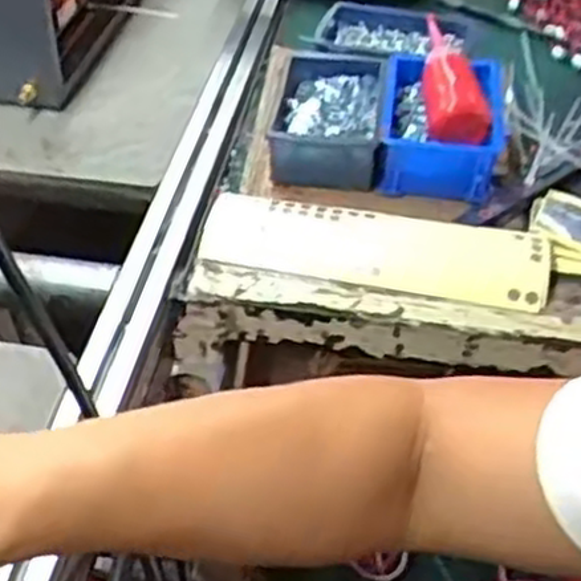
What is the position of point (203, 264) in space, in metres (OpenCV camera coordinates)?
(-0.067, -0.020, 0.726)

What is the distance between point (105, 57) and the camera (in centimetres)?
100.1

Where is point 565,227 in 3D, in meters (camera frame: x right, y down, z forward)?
(0.223, -0.051, 0.784)

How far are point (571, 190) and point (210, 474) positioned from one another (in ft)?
1.827

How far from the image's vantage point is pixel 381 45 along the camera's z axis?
0.948 metres

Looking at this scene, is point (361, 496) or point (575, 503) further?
point (361, 496)

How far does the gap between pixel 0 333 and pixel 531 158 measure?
1.619ft

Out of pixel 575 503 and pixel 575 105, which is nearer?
pixel 575 503

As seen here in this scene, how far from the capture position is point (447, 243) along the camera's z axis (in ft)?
2.464

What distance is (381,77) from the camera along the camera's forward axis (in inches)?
33.93

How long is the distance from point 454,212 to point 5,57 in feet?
1.516

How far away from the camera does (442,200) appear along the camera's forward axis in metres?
0.794

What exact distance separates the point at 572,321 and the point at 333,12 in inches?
16.77

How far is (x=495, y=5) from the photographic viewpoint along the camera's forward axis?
1.091 metres

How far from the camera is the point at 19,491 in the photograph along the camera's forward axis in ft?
1.063

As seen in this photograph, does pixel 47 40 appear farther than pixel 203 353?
Yes

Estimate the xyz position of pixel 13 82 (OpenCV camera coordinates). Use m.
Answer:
(-0.277, -0.207, 0.941)

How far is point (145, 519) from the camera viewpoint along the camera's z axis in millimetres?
356

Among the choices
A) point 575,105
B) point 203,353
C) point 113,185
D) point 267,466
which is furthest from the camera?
point 575,105

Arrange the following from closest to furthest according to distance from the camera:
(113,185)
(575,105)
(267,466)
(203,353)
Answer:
(267,466) < (203,353) < (113,185) < (575,105)

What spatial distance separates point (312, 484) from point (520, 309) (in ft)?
1.238

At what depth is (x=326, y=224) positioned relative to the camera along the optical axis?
757 millimetres

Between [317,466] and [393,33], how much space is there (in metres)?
0.651
